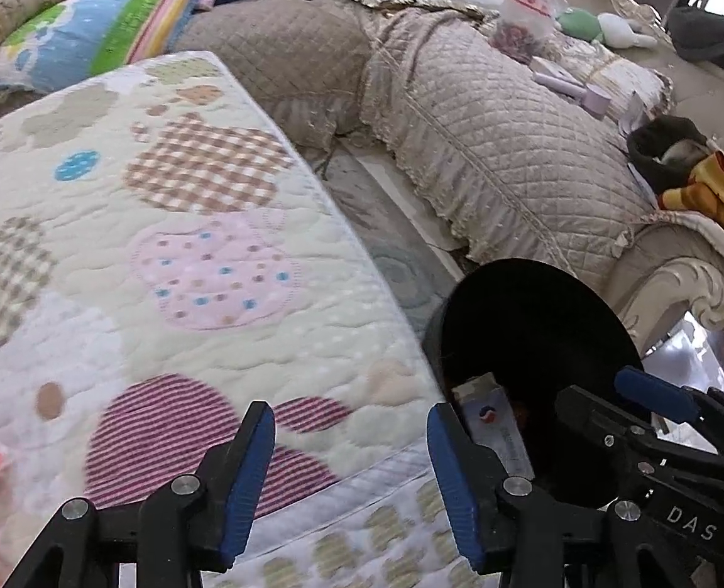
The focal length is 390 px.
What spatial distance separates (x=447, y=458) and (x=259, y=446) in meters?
0.052

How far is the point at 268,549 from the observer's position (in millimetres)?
139

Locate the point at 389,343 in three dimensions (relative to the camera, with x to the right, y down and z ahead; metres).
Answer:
(0.015, 0.027, 0.212)

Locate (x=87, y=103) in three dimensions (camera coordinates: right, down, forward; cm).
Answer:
(-29.0, -21.2, 30.2)

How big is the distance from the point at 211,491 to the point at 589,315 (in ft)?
1.075

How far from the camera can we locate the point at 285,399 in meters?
0.180

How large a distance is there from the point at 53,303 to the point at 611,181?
812mm

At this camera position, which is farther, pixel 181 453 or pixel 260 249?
pixel 260 249

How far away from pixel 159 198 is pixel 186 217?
0.030 metres

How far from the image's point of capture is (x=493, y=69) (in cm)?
76.4

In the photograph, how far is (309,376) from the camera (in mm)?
190

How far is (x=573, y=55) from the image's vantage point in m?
0.823

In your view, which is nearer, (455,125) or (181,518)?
(181,518)

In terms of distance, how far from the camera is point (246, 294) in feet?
0.688

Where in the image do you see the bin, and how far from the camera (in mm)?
[532,319], 330 mm

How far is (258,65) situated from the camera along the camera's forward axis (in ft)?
2.734

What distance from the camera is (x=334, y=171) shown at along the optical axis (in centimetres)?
106.0

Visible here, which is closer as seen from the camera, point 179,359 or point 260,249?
point 179,359
